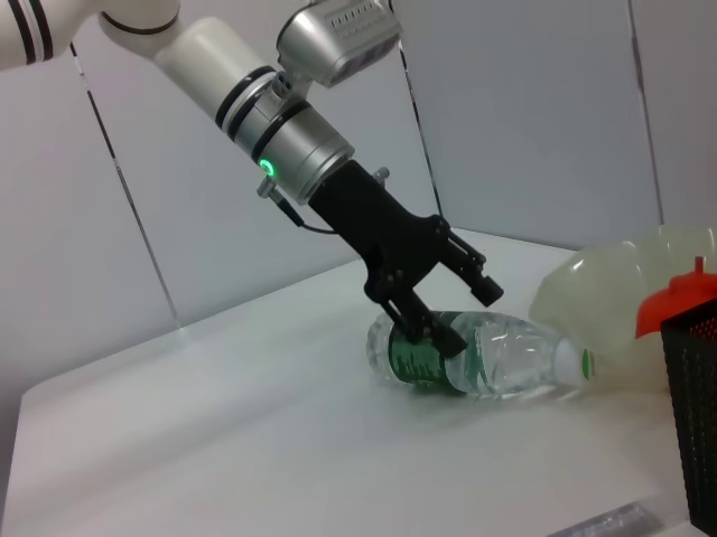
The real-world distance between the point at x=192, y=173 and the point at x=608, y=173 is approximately 49.2 centimetres.
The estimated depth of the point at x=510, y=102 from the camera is 76.2 centimetres.
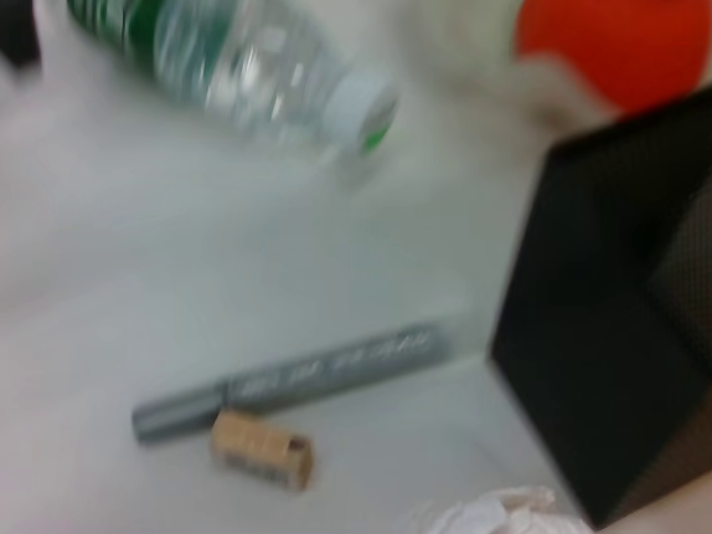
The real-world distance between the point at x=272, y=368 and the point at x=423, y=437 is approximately 5.9 centimetres.
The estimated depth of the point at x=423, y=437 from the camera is 26.4 centimetres.
